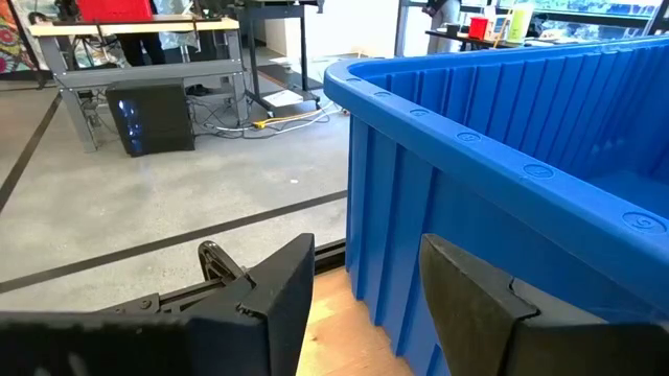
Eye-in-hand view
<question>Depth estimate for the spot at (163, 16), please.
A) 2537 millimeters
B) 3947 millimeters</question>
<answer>A</answer>
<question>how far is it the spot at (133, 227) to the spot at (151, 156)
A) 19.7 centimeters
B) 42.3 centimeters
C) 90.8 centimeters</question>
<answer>C</answer>
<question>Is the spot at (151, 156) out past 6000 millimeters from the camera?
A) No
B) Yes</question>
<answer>A</answer>
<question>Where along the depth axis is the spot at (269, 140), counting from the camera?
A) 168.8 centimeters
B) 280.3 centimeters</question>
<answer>B</answer>
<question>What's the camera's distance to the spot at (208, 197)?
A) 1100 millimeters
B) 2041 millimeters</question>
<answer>B</answer>
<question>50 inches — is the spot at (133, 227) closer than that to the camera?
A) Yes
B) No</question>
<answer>B</answer>
